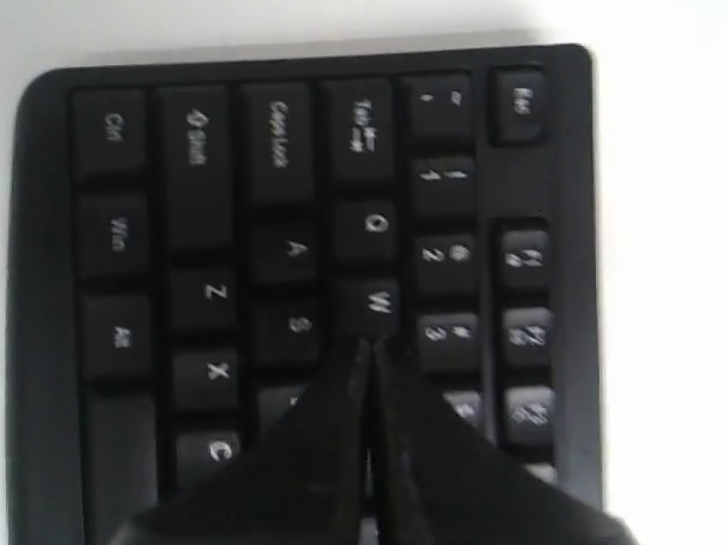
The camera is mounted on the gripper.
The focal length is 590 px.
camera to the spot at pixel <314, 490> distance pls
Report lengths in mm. Close to 63 millimeters.
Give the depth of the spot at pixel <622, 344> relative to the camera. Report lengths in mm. The depth is 166 millimeters.
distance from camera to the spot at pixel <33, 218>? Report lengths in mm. Around 139 millimeters.
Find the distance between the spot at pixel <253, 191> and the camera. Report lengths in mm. I'd say 137 millimeters.
